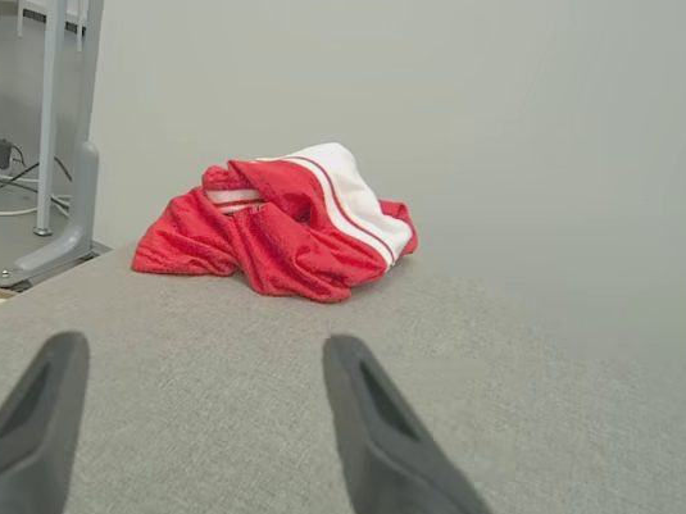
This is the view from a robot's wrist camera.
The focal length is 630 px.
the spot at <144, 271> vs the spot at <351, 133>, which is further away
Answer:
spot at <351, 133>
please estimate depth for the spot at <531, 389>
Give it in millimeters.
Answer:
386
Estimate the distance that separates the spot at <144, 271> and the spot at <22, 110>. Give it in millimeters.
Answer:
1683
